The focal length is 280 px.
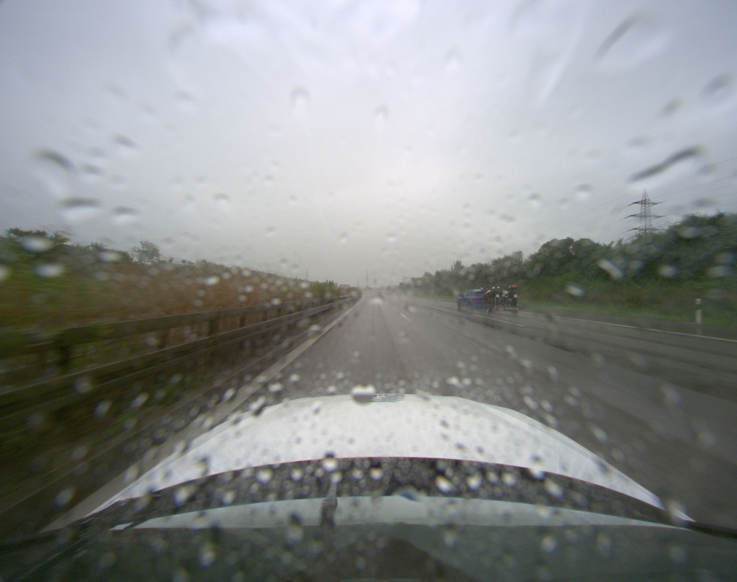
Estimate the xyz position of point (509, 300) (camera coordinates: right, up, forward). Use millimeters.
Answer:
(7596, -620, 15365)

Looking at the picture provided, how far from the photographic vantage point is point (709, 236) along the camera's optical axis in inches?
658

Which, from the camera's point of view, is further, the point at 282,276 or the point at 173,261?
the point at 282,276

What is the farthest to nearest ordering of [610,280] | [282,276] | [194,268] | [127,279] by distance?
1. [610,280]
2. [282,276]
3. [194,268]
4. [127,279]

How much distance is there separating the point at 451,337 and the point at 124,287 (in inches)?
311

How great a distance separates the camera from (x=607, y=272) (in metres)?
23.5

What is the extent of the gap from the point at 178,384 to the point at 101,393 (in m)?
0.89

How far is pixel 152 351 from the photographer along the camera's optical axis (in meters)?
3.70

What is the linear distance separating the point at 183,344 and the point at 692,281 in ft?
81.6

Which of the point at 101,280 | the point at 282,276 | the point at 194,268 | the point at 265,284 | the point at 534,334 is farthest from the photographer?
the point at 534,334

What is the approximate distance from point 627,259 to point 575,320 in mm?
14691

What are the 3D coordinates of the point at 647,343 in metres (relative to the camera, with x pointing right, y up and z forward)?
(7.39, -1.44, 7.44)

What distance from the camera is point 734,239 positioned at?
1504 cm

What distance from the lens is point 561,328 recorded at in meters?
10.3

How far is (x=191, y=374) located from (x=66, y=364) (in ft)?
6.27

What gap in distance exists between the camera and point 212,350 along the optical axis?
4.63m

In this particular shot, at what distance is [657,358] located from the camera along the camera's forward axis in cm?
588

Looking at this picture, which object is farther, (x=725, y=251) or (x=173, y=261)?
(x=725, y=251)

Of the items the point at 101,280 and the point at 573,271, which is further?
the point at 573,271

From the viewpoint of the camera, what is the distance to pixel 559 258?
2997cm

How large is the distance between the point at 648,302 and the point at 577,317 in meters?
9.11

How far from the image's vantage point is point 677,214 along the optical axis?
18.3 m

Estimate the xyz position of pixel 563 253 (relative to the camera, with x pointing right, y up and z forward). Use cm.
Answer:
(2053, 378, 2973)
